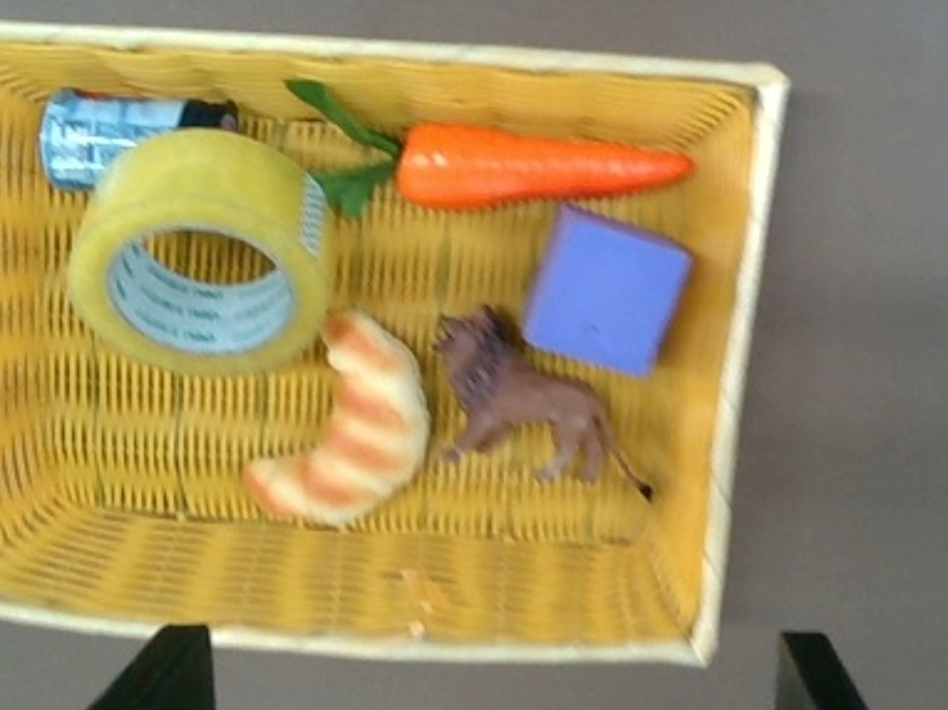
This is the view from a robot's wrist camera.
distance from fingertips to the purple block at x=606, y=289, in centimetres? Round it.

Estimated at 29 centimetres.

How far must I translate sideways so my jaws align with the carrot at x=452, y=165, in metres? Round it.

Should be 0.04 metres to the left.

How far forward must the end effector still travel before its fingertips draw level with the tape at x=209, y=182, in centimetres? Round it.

25 centimetres ahead.

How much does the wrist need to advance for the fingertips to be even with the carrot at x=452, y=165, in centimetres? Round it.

Approx. 30 centimetres.

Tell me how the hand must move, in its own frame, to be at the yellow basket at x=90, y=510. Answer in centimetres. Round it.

It's 24 centimetres to the left, 9 centimetres down and 34 centimetres forward in the gripper's frame.

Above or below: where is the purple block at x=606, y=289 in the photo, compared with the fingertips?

The purple block at x=606, y=289 appears above the fingertips in the photo.

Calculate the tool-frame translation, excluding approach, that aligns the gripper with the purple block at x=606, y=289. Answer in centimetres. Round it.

To line the gripper up with the purple block at x=606, y=289 in its own frame, it should move 3 centimetres to the right and 3 centimetres up.

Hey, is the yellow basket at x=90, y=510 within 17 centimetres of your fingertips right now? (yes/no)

no

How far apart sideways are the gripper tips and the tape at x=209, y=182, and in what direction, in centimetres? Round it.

Estimate: 14 centimetres to the left.

